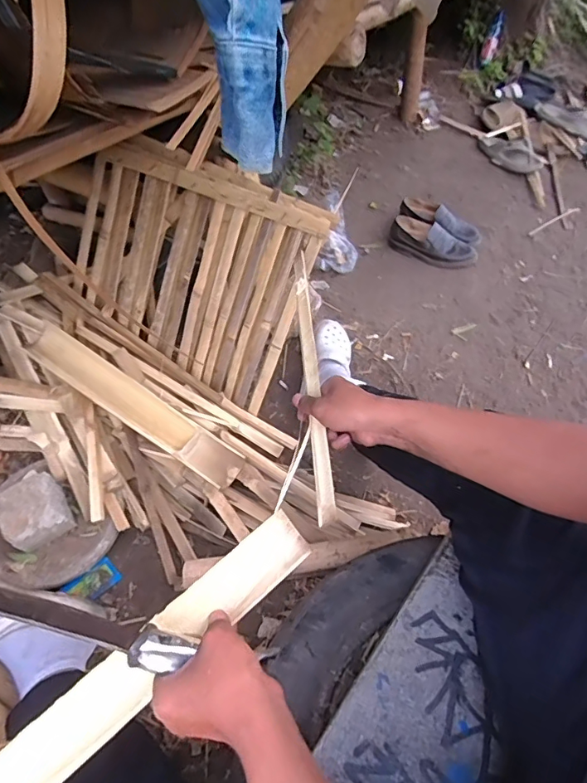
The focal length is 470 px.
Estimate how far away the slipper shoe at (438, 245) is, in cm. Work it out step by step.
Opposite edges: (390, 226), (476, 261)
Physical size across the line of sight: about 28.4 cm
Apparent size = sqrt((476 - 390)^2 + (261 - 226)^2) = 93 px
Depth = focal length * physical size / apparent size = 470 * 28.4 / 93 = 143.5 cm
